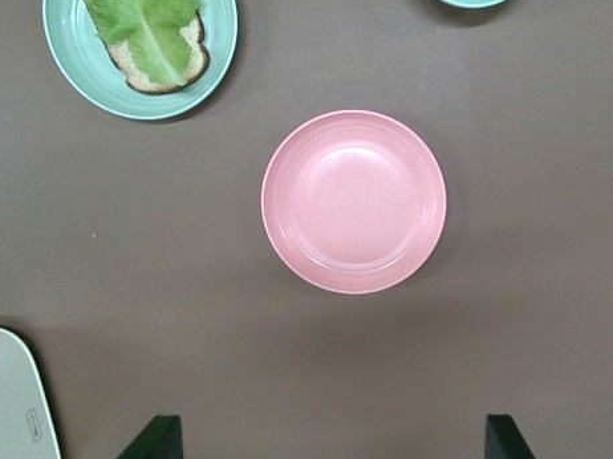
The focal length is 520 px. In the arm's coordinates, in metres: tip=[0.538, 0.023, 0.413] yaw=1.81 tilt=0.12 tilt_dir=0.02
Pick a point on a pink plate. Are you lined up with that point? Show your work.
Pink plate: pixel (353, 200)
Spot straight below the gripper: (368, 213)
Gap right in the image ≈ -0.015 m
Gap up in the image ≈ 0.014 m
Image right, in the arm's axes = (cos(yaw), sin(yaw)) = (cos(1.81), sin(1.81)) = (-0.237, 0.972)
Image up, in the arm's axes = (-sin(yaw), cos(yaw)) = (-0.972, -0.237)
Move = gap right × image right + gap up × image up = -0.015 × (-0.237, 0.972) + 0.014 × (-0.972, -0.237) = (-0.010, -0.018) m
Goal = tip + move = (0.538, 0.023) + (-0.010, -0.018) = (0.528, 0.005) m
Distance to move = √((-0.010)² + (-0.018)²) = 0.021 m
Lined up (within 0.02 m)? 0.021 ≥ 0.02, so no
